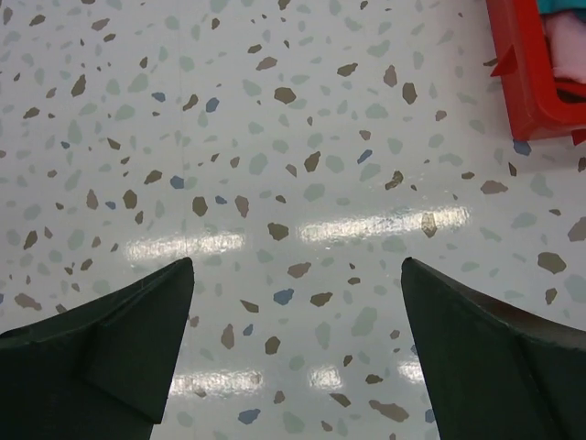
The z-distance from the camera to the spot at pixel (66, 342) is 69 millimetres.
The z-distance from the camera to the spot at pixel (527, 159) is 296 millimetres.
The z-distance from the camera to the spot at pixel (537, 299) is 280 millimetres.
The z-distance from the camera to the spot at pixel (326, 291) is 304 millimetres.
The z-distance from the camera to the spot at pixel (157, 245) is 331 millimetres.
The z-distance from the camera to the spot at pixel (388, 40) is 328 millimetres.
